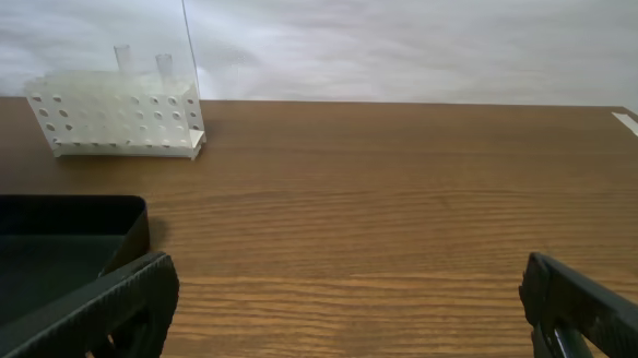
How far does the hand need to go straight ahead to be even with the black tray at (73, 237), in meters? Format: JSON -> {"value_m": 0.149}
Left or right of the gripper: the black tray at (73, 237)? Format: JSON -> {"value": "left"}
